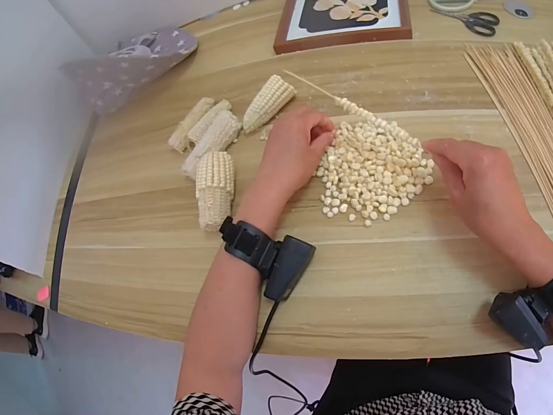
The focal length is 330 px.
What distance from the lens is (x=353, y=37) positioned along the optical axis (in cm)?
45.6

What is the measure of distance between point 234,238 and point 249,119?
18.2 centimetres

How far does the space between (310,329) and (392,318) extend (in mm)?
89

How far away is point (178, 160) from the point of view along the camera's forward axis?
512mm

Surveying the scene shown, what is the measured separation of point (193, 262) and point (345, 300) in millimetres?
211

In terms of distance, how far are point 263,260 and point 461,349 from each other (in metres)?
0.227

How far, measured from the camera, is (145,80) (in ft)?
1.969

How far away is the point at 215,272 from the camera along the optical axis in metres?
0.336

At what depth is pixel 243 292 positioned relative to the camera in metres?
0.330

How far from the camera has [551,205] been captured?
10.67 inches

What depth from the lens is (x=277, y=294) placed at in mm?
340

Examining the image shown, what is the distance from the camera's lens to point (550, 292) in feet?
0.650

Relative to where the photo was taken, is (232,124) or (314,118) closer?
(314,118)

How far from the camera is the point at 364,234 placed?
349 millimetres

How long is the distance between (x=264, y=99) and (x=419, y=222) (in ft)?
0.849

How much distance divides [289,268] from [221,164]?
16.2 centimetres

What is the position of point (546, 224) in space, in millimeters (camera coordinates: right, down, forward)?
(293, 16, 269)

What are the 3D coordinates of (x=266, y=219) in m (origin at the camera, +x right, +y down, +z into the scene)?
(-0.010, 0.012, 0.338)

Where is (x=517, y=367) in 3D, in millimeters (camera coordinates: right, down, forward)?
(744, 529, 746)
